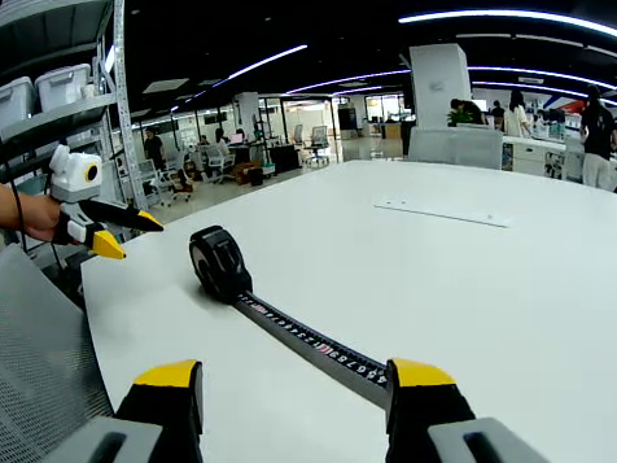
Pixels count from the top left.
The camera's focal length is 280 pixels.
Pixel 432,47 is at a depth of 412.7 centimeters.
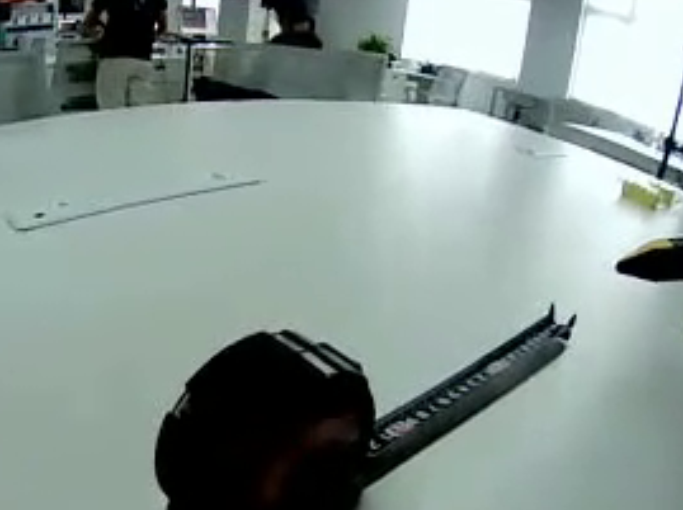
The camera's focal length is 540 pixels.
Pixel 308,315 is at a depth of 36.6 centimeters.
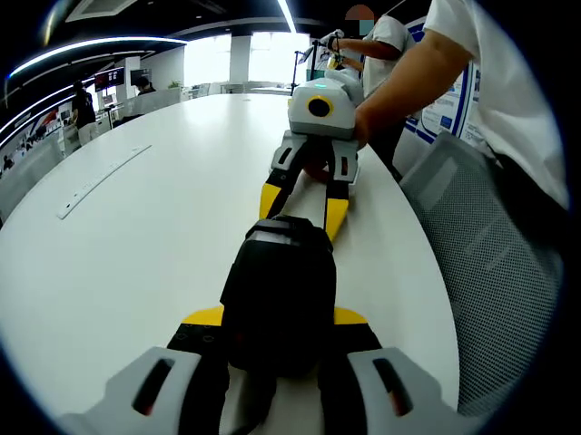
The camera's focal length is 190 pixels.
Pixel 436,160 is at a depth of 25.2 centimeters.
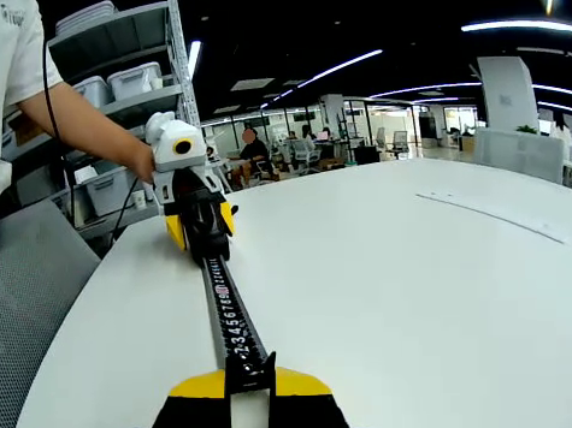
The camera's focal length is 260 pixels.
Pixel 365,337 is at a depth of 14.1 centimeters.
